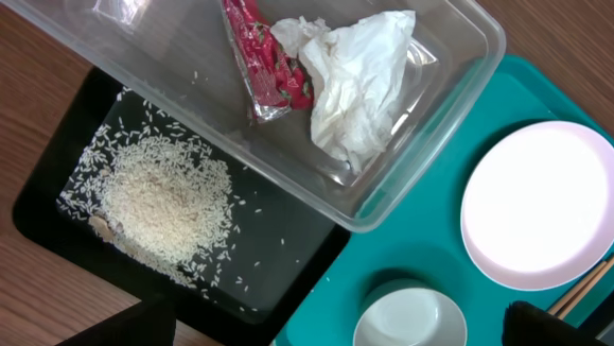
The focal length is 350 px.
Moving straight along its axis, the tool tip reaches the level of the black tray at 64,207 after 23.4 centimeters.
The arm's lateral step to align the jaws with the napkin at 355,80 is 1.3 centimeters right.
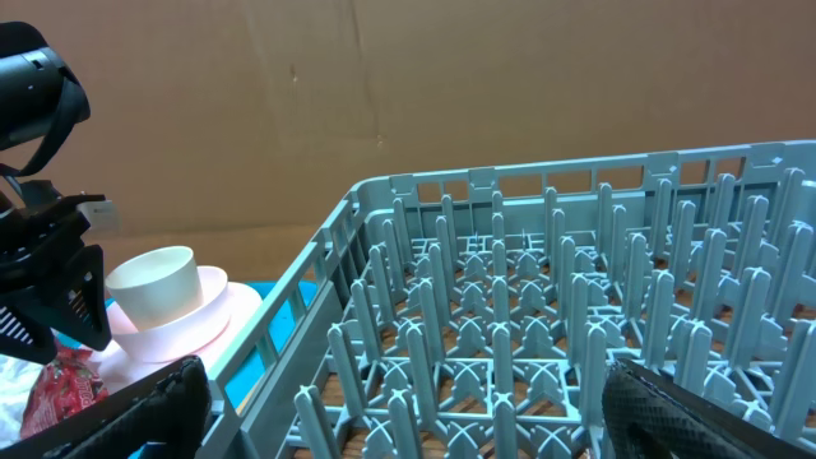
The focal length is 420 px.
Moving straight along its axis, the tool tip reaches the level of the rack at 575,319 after 16.8 centimeters.
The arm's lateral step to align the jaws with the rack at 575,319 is 12.0 centimeters right.
